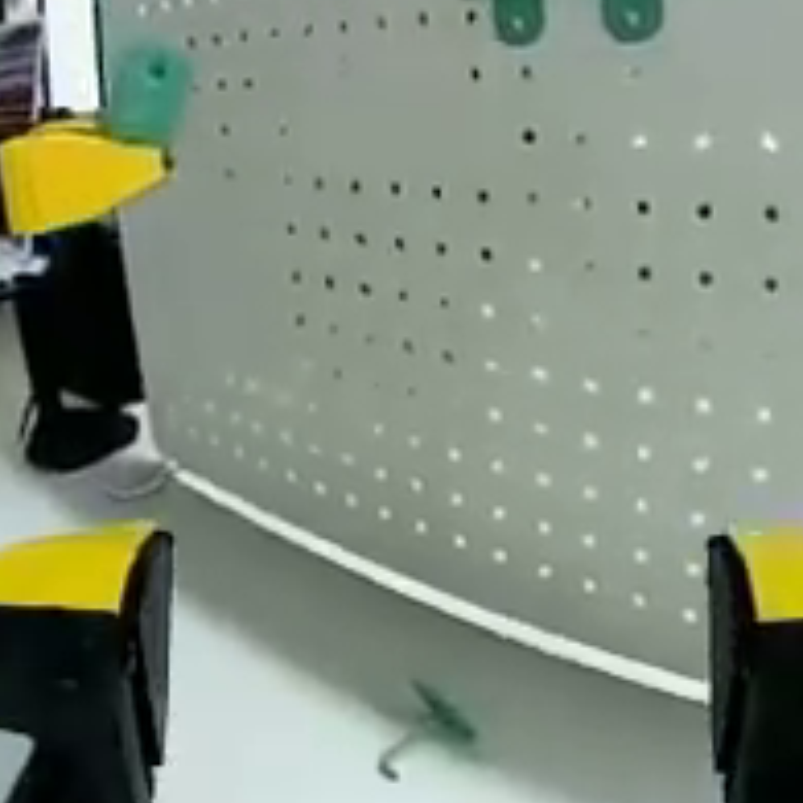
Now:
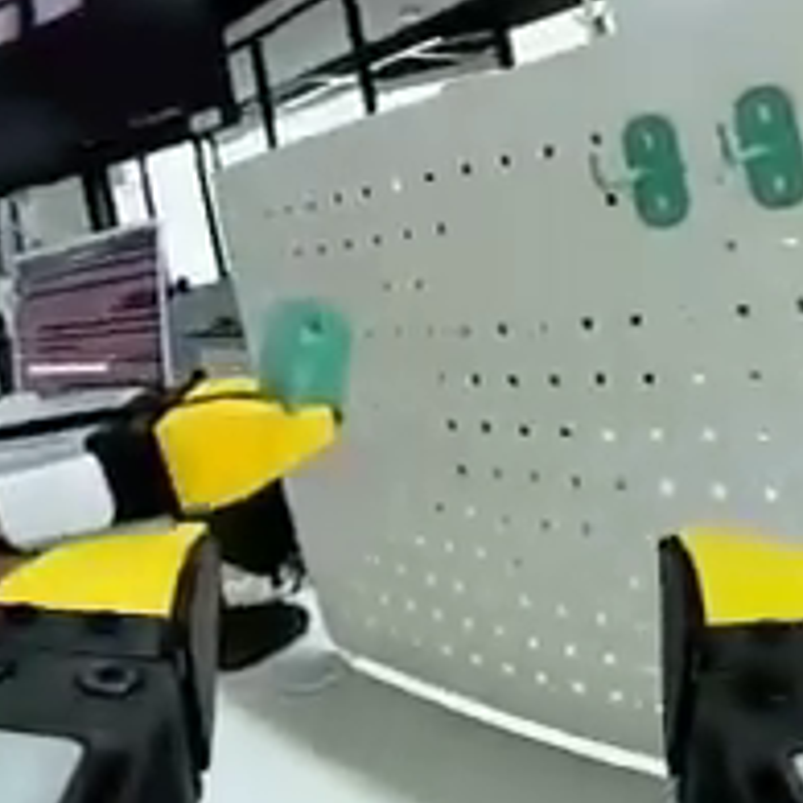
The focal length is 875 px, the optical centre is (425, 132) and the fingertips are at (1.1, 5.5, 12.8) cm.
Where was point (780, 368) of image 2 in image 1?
[611, 201]
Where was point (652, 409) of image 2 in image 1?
[483, 228]
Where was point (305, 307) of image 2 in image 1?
[152, 53]
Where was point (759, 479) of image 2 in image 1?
[578, 313]
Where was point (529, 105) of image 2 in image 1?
out of view
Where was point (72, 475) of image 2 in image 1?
out of view
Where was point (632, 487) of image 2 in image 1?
[454, 307]
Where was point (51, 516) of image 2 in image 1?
out of view
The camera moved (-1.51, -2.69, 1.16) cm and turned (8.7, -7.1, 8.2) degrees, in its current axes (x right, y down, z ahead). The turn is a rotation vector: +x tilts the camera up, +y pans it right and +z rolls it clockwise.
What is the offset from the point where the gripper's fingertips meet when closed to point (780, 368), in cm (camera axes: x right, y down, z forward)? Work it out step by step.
Same point in image 1: (611, 201)
Lens distortion: too large to triangulate
Estimated depth ≈ 30.2 cm
Right of the camera ≈ 13.4 cm
Down from the camera ≈ 8.9 cm
From the fingertips = (right, down, depth) - fingertips = (13.4, 8.9, 30.2) - (1.1, 5.5, 12.8) = (12.3, 3.4, 17.4) cm
Between the fingers? no
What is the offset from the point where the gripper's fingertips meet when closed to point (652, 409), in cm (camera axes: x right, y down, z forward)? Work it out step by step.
Same point in image 1: (483, 228)
Lens distortion: too large to triangulate
Estimated depth ≈ 34.7 cm
Right of the camera ≈ 9.6 cm
Down from the camera ≈ 11.7 cm
From the fingertips = (right, down, depth) - fingertips = (9.6, 11.7, 34.7) - (1.1, 5.5, 12.8) = (8.5, 6.2, 21.9) cm
Between the fingers? no
